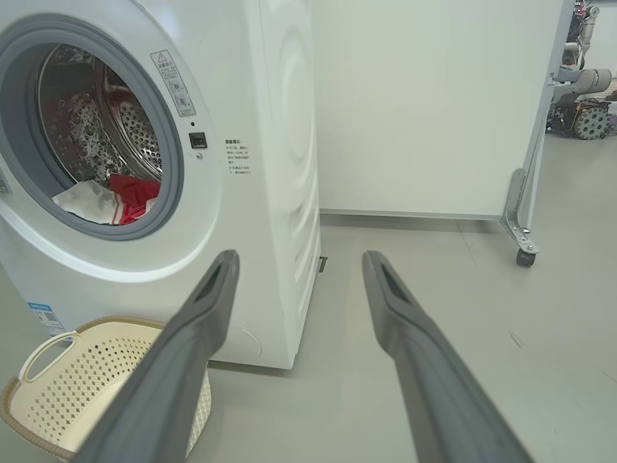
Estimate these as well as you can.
viewer distance to the spot at pixel (346, 387) ... 0.588 m
depth reading for the spot at pixel (152, 310) ... 0.563 m
camera depth of the spot at pixel (403, 422) ... 0.528 m
the spot at pixel (548, 227) distance to camera ... 1.105 m
sensor-to-spot at pixel (18, 305) distance ... 0.824 m
